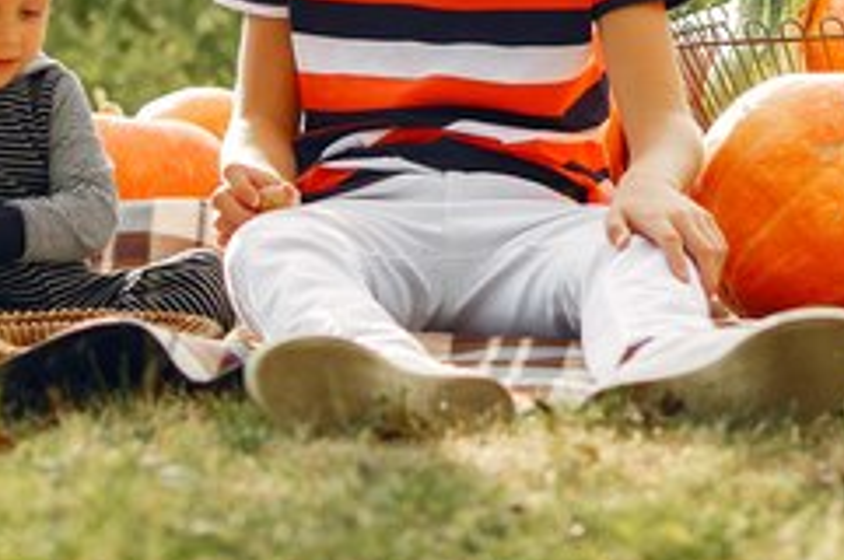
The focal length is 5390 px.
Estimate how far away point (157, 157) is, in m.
8.346
